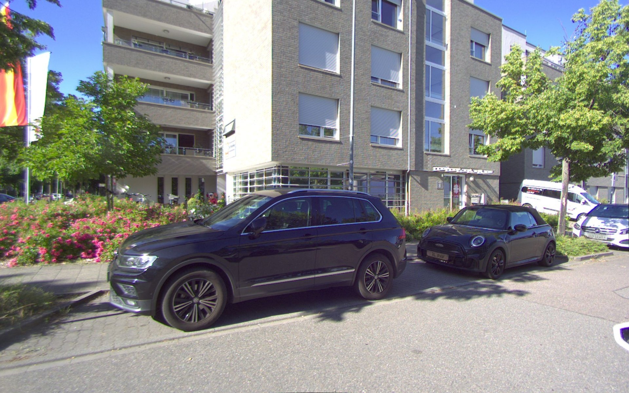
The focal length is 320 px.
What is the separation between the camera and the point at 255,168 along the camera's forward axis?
15.9 meters

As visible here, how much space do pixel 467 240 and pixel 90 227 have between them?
8527 millimetres

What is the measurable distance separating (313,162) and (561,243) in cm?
930

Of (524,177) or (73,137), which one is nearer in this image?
(73,137)

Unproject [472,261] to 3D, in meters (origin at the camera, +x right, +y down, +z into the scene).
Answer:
(3.07, 1.18, 6.36)

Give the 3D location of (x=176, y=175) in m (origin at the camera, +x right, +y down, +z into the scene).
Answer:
(-9.64, -1.53, 22.16)

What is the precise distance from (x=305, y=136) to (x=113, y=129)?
22.7ft

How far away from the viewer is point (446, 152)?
18419 mm

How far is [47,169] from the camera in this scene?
9420 mm

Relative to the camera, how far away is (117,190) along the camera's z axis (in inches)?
855

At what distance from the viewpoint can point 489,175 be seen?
20.7m

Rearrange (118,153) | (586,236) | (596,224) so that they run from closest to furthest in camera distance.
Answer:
(118,153)
(586,236)
(596,224)

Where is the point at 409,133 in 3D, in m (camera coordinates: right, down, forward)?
(4.82, -3.29, 16.91)

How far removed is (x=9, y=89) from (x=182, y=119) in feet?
36.9

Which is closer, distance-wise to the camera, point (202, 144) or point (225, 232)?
point (225, 232)

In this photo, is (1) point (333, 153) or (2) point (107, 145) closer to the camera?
(2) point (107, 145)

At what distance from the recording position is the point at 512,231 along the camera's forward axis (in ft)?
23.1

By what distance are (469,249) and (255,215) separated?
4.60 meters

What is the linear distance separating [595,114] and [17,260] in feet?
49.5

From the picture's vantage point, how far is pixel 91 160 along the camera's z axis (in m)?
9.11

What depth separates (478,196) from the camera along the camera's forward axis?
18.8 metres

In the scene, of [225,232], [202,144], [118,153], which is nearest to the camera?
[225,232]

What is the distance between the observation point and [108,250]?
6.84 m
